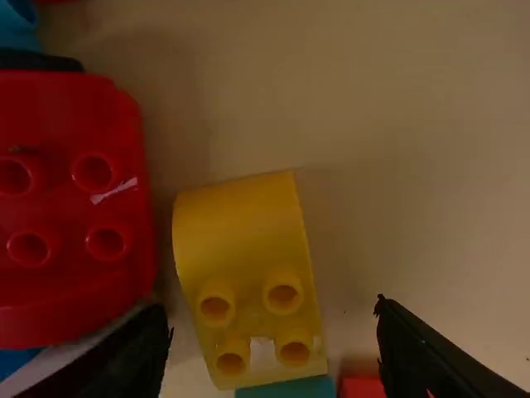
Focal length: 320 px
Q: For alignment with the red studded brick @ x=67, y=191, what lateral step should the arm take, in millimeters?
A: Roughly 42 mm left for the red studded brick @ x=67, y=191.
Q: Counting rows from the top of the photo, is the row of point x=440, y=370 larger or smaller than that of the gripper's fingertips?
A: The row number is larger for point x=440, y=370.
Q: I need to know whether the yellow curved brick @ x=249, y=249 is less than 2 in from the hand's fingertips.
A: Yes.
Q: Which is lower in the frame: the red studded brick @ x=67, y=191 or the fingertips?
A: In the frame, the fingertips appear lower than the red studded brick @ x=67, y=191.
